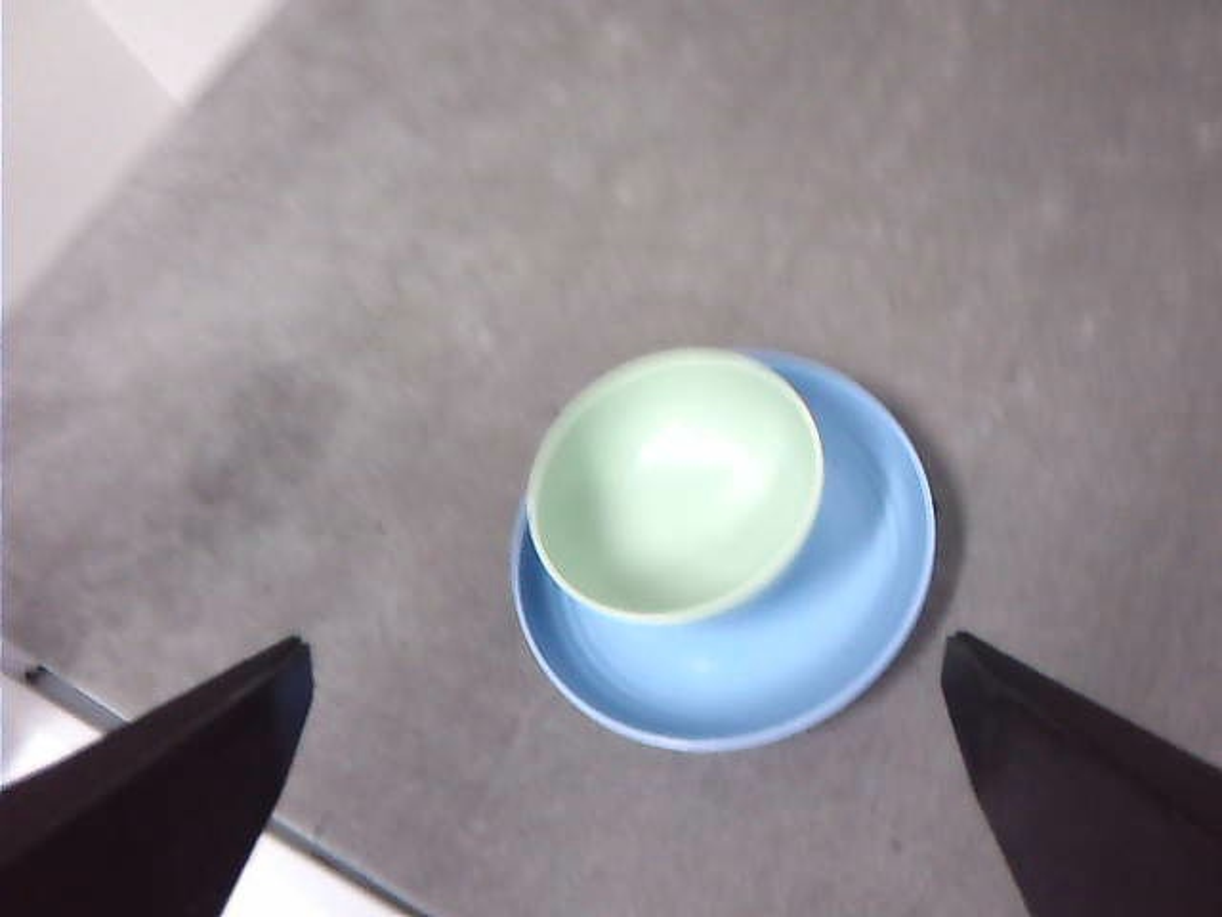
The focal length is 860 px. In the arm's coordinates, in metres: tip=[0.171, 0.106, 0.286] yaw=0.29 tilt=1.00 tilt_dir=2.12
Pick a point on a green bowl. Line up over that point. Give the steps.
Green bowl: pixel (676, 476)
Going straight down, the gripper lands at: (880, 888)
Error right in the picture ≈ -0.072 m
Error up in the picture ≈ 0.193 m
Picture right, in the arm's axes = (cos(yaw), sin(yaw)) = (cos(0.29), sin(0.29)) = (0.958, 0.286)
Picture up, in the arm's axes = (-sin(yaw), cos(yaw)) = (-0.286, 0.958)
Move = error right × picture right + error up × picture up = -0.072 × (0.958, 0.286) + 0.193 × (-0.286, 0.958) = (-0.124, 0.164) m
New position = tip + move = (0.171, 0.106) + (-0.124, 0.164) = (0.047, 0.270) m
Length of the move = √((-0.124)² + 0.164²) = 0.206 m
Lined up before moving (within 0.02 m)? 0.206 ≥ 0.02, so no
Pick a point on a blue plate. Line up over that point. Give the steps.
Blue plate: pixel (749, 677)
Going straight down, the gripper lands at: (880, 888)
Error right in the picture ≈ -0.043 m
Error up in the picture ≈ 0.085 m
Picture right, in the arm's axes = (cos(yaw), sin(yaw)) = (cos(0.29), sin(0.29)) = (0.958, 0.286)
Picture up, in the arm's axes = (-sin(yaw), cos(yaw)) = (-0.286, 0.958)
Move = error right × picture right + error up × picture up = -0.043 × (0.958, 0.286) + 0.085 × (-0.286, 0.958) = (-0.066, 0.069) m
New position = tip + move = (0.171, 0.106) + (-0.066, 0.069) = (0.105, 0.175) m
Length of the move = √((-0.066)² + 0.069²) = 0.095 m
Lined up before moving (within 0.02 m)? 0.095 ≥ 0.02, so no
